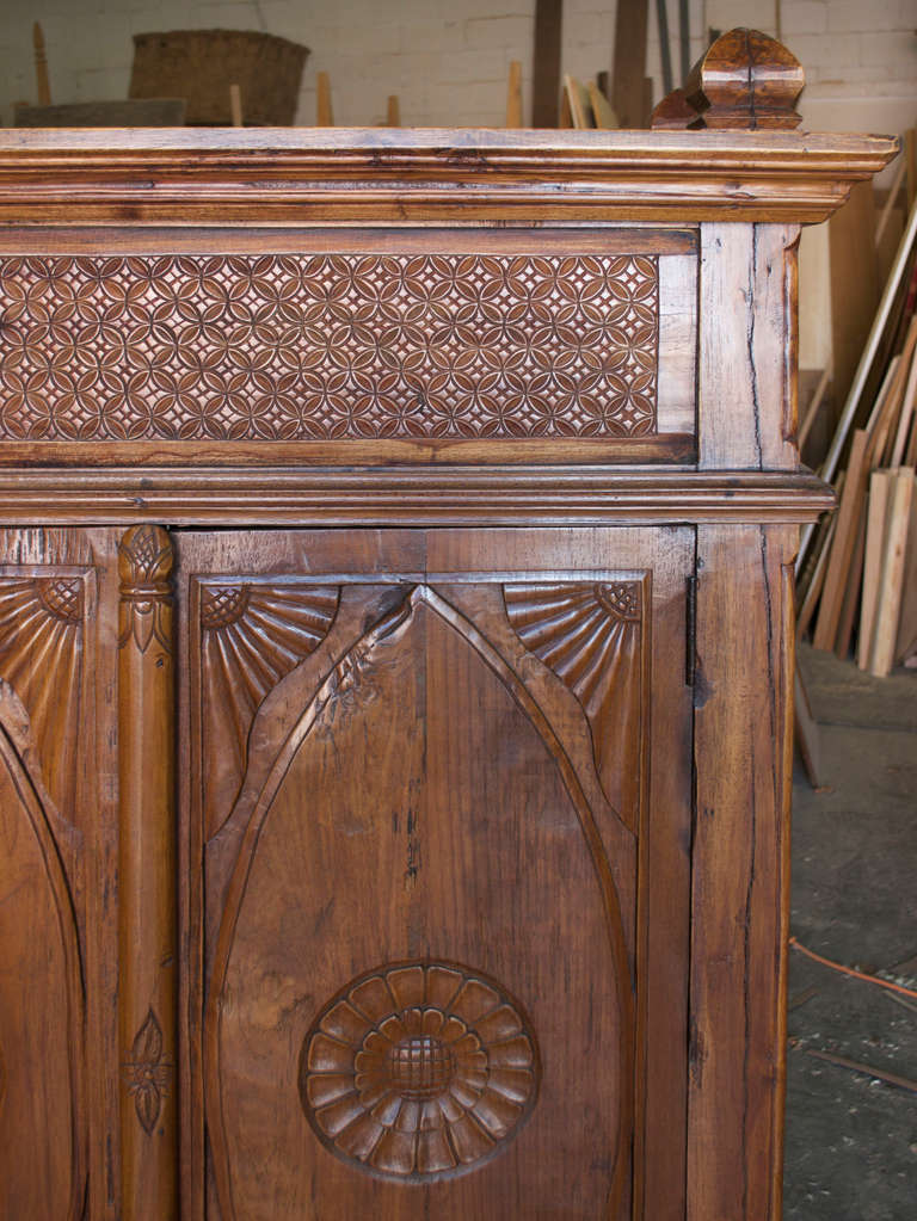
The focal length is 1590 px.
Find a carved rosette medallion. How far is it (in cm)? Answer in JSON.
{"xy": [419, 1072], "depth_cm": 138.9}
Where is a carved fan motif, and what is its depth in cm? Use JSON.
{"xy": [252, 661], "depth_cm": 136.3}
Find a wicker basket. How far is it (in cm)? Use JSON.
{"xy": [220, 69], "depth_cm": 426.2}
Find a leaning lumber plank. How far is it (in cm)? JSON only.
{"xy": [844, 543], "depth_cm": 402.4}
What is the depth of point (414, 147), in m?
1.253
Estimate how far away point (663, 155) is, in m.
1.263
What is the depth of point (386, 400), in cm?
132.9
